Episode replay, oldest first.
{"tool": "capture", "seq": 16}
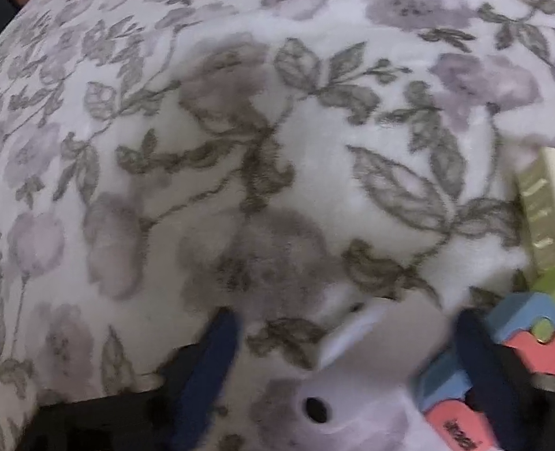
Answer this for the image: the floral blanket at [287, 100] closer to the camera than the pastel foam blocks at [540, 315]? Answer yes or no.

no

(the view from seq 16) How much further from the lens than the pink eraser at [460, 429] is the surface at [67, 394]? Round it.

about 2in

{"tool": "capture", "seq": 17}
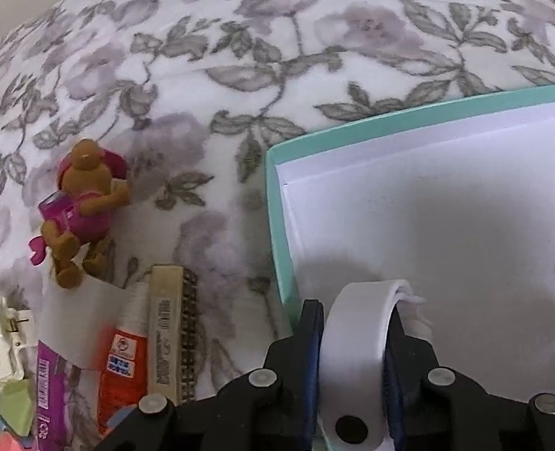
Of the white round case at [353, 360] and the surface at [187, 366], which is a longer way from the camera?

the surface at [187, 366]

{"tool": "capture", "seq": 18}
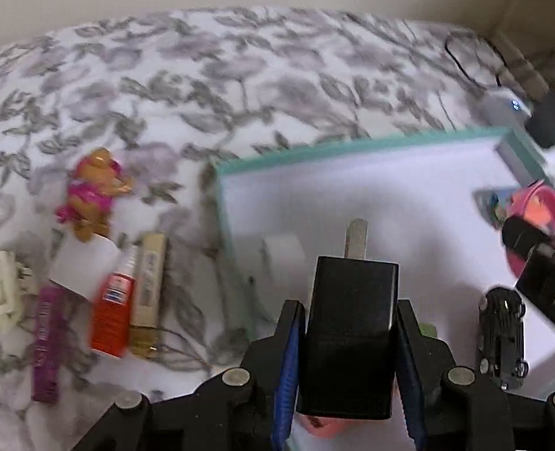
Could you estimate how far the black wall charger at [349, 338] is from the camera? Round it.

about 4in

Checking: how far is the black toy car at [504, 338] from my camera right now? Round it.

about 7in

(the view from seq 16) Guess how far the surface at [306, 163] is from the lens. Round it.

about 7in

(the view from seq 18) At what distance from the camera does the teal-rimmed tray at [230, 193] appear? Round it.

about 11in

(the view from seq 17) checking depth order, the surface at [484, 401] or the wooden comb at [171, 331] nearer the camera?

the surface at [484, 401]

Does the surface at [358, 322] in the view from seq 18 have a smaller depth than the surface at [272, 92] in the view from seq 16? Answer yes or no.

yes

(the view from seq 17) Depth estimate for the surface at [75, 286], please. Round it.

about 6in

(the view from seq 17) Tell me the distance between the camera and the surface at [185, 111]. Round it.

about 8in

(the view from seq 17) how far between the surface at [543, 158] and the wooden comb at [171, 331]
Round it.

about 8in

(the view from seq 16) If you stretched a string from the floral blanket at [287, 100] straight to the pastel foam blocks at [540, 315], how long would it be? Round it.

about 6in

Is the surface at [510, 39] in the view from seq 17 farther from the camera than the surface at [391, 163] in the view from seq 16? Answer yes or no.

yes

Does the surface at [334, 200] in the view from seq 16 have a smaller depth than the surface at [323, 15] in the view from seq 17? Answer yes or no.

yes

